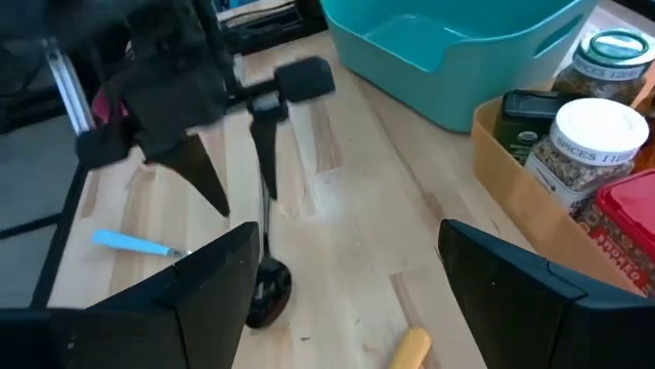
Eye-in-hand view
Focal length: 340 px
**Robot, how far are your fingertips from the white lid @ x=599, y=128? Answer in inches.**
6.9

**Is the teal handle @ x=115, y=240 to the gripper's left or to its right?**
left

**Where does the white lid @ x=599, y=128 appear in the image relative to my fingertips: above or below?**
above

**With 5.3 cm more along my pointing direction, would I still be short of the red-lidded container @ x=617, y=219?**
yes

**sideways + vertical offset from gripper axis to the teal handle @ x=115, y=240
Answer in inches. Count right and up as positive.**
(-8.9, -4.7)

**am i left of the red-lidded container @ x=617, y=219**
yes

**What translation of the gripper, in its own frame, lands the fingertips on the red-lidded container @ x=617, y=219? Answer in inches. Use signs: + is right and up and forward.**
(6.1, -1.2, 2.8)

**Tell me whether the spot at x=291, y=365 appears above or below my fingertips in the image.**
below

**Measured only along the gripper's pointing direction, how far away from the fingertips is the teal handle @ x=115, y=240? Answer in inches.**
7.8

